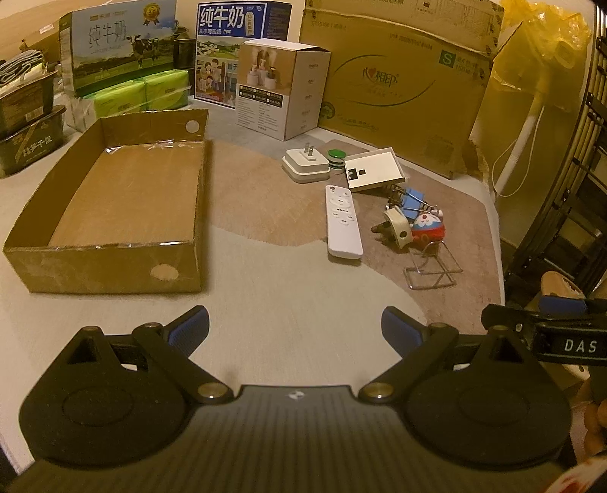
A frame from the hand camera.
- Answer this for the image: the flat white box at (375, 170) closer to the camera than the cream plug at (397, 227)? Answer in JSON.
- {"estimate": false}
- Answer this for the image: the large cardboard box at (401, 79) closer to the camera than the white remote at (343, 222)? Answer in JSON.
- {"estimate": false}
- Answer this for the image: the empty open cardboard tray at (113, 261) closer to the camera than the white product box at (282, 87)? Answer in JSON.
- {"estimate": true}
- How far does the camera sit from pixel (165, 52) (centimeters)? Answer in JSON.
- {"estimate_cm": 52}
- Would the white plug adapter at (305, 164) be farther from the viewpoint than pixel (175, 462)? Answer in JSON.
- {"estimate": true}
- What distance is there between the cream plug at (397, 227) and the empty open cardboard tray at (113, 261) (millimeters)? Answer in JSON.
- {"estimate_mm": 295}
